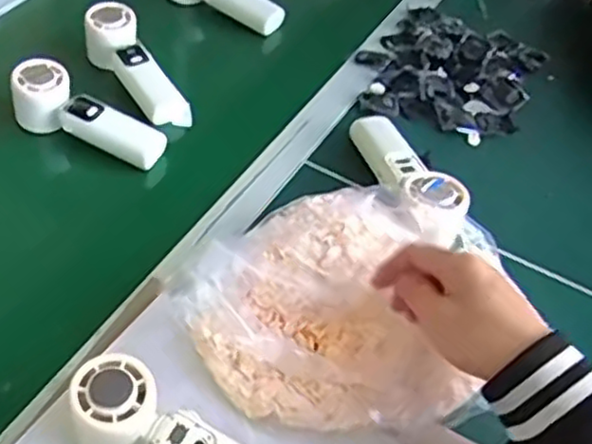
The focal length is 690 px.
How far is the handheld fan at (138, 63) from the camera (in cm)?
76.3
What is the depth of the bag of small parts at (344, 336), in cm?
53.0
